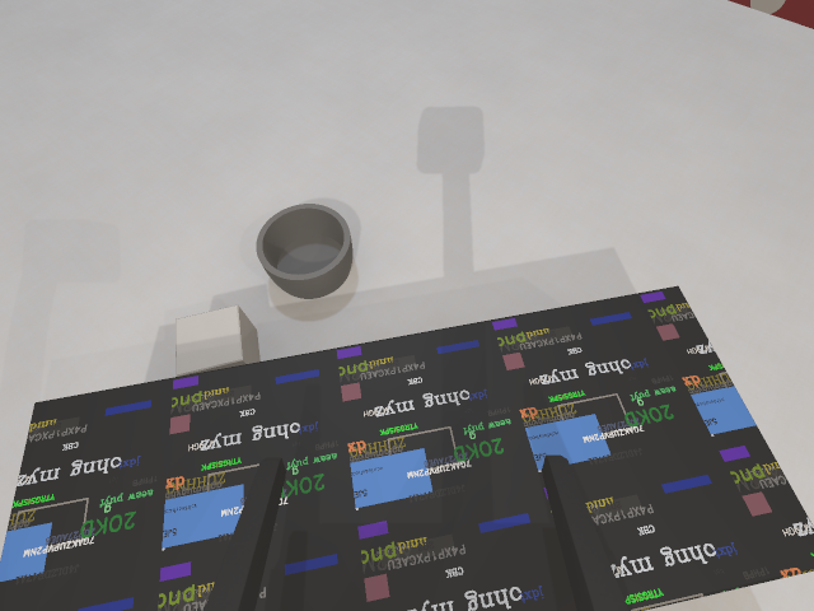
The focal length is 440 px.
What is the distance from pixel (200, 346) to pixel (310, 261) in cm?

8 cm

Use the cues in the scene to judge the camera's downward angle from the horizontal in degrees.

62°

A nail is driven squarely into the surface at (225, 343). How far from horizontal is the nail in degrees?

90°

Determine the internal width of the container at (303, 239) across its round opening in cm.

4 cm

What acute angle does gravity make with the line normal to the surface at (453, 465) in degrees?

0°

